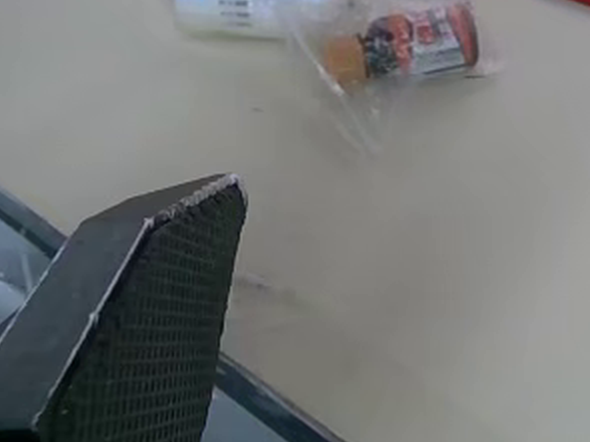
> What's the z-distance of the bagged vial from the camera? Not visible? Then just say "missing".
308mm
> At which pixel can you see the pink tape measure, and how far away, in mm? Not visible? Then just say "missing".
missing
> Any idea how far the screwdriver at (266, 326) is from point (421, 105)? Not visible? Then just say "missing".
missing
